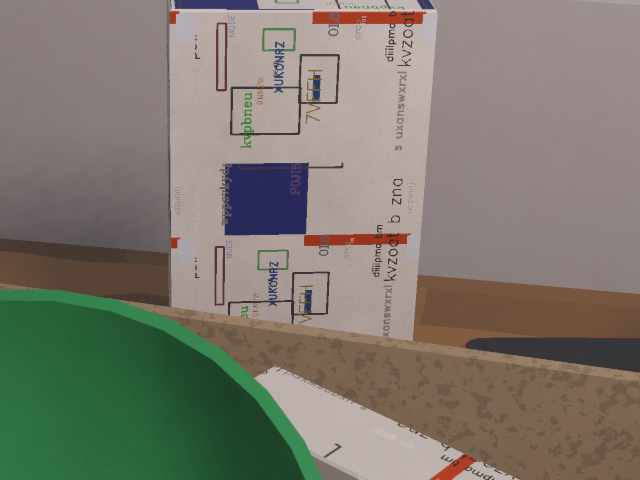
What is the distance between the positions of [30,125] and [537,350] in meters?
0.33

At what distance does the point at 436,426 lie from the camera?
0.46 m

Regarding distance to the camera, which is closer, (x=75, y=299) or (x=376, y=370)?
(x=75, y=299)

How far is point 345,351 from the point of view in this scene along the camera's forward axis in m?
0.46

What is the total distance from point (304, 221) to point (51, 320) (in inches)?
6.89

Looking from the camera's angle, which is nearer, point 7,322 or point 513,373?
point 7,322

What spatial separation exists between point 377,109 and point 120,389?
7.00 inches

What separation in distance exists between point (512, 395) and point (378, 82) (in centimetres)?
10.8

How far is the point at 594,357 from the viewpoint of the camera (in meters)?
0.58

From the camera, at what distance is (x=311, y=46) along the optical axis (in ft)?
1.50

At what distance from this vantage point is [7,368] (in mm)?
327

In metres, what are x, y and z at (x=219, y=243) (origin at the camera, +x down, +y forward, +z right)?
(0.001, 0.483, -0.033)

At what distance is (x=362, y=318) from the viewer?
50.3cm

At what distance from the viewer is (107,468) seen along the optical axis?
326 millimetres

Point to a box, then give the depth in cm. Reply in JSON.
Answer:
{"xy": [299, 159], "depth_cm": 47.3}

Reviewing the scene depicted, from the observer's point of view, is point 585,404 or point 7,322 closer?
point 7,322

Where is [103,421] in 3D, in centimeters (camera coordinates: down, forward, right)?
(4.1, 32.5, -4.8)

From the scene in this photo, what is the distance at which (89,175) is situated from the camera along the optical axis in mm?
785
